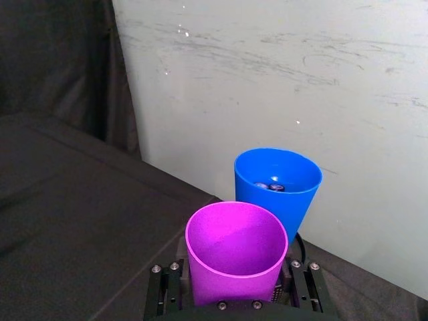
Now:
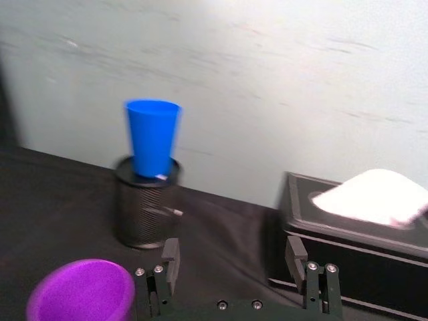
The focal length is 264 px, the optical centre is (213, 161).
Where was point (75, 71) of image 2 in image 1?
[188, 65]
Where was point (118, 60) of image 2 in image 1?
[232, 52]
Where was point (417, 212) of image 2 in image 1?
out of view
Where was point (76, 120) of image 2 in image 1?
[187, 114]
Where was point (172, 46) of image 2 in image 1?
[300, 33]
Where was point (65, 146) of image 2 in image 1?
[176, 139]
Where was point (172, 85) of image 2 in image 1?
[295, 84]
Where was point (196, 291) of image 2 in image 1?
out of view
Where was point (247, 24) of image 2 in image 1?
out of view
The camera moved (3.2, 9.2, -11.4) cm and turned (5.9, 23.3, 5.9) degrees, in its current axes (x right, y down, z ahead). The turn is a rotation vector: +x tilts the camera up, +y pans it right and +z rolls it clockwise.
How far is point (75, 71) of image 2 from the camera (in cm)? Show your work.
In image 1: (188, 65)
Lens distortion: small
Without the rotation = (188, 65) rotated by (-5.9, -23.3, -5.9) degrees = (61, 93)
Shift in y = 93 − 71 = 22 px
Pixels from centre = 93 − 161 = -68 px
Depth = (focal length × move down − pixels from centre × move ahead) ÷ shift = (264 × 9.2 − (-68) × (-11.4)) ÷ 22 = (2428.8 − 775.2) ÷ 22 = 1653.6 ÷ 22 = 75.2 cm
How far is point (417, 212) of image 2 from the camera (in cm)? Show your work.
In image 1: out of view, so can't triangulate
Depth ≈ 29.3 cm
